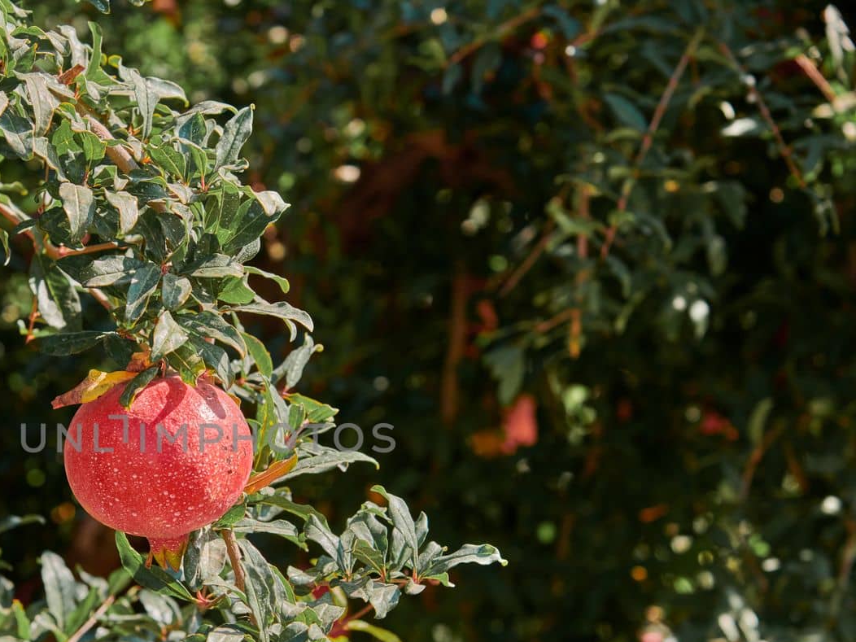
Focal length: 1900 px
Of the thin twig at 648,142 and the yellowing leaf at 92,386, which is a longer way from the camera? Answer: thin twig
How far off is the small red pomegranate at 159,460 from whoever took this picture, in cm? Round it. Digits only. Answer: 80
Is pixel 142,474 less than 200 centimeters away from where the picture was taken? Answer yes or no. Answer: yes
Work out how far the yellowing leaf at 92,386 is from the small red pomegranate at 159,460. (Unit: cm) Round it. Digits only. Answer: 5
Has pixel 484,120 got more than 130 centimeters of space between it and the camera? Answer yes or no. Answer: yes
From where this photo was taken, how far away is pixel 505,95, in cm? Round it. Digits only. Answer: 158
